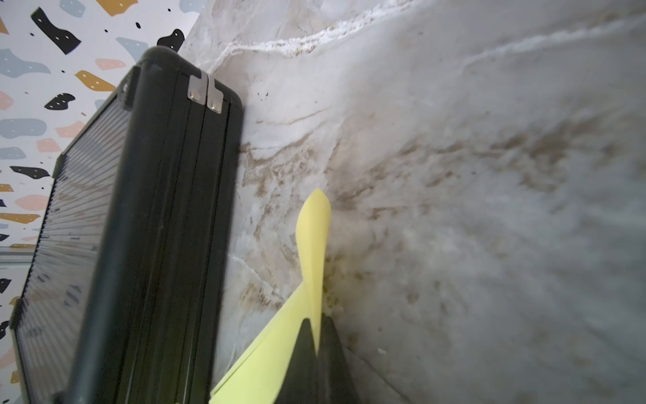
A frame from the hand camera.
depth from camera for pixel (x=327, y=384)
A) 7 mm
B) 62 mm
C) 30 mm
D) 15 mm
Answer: B
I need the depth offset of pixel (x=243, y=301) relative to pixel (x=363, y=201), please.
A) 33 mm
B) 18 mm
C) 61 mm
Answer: A
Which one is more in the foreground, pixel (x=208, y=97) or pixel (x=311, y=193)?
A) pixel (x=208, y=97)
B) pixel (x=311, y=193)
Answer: B
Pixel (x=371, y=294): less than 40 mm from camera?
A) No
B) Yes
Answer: A
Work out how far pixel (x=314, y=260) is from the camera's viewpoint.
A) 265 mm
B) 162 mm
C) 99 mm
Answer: C
